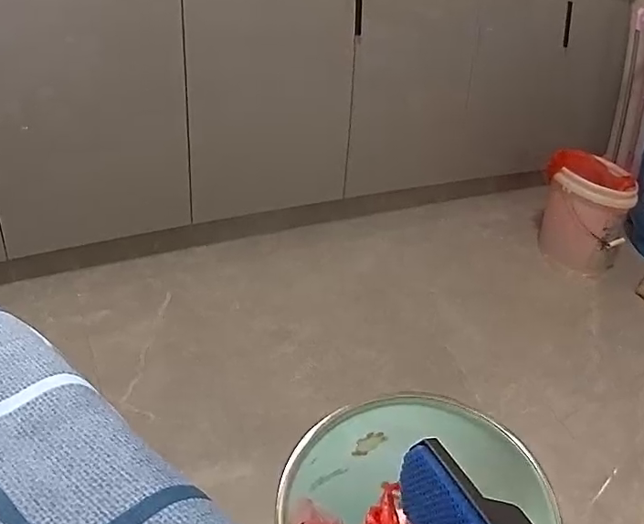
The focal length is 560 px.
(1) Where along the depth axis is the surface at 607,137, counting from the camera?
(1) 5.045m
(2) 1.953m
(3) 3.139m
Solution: 2
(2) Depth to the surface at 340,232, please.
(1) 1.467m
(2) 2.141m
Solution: 1
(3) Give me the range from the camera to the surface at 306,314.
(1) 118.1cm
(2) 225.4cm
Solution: 1
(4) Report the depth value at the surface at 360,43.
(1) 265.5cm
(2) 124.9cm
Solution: 2
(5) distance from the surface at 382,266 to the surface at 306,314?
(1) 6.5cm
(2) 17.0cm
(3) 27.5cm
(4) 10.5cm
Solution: 3
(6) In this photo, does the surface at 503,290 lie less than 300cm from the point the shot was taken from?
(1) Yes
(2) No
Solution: 1
